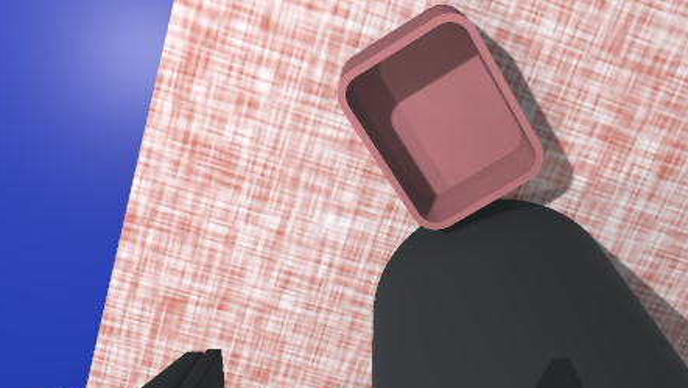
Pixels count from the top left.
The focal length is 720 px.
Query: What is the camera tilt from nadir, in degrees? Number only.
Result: 20
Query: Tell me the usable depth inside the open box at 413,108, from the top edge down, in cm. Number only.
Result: 3.6
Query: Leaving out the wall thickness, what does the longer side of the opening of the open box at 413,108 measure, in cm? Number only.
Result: 7.9
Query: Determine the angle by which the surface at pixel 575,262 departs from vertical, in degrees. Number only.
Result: 0
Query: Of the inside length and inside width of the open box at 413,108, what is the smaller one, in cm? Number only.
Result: 6.1
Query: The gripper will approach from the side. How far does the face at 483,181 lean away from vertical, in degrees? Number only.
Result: 0
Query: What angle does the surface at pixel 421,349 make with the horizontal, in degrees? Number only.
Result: 90
